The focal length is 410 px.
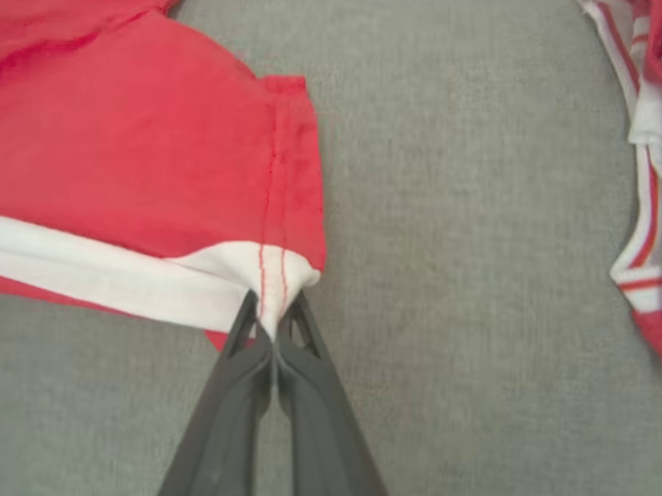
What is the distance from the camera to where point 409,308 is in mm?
164

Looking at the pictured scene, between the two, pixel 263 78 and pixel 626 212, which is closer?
pixel 626 212

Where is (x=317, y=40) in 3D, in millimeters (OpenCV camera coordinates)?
(-8, -105, 216)

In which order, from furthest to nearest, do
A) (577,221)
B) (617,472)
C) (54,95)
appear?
(54,95) > (577,221) > (617,472)

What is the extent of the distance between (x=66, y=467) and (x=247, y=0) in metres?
0.25

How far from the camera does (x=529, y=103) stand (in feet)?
0.65

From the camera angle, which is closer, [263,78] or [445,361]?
[445,361]

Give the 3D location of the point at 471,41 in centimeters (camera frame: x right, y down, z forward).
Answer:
(6.8, -10.0, 21.4)

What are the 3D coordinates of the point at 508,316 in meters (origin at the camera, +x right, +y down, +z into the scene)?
(0.068, 0.026, 0.162)

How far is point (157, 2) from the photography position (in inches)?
9.05

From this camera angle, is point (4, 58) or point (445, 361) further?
point (4, 58)

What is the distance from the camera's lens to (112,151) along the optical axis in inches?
7.52

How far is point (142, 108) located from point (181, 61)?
32 mm

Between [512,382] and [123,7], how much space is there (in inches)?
10.69

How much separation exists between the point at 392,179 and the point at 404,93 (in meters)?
0.05

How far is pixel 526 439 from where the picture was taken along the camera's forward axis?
147 mm

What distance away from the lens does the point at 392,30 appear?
21.7 centimetres

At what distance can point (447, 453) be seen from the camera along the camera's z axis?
0.15 meters

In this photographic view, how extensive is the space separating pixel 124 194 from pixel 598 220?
0.660 ft

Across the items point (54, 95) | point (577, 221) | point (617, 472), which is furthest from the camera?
point (54, 95)

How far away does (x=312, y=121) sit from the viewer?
19.4 centimetres

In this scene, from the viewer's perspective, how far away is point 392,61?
8.22 inches
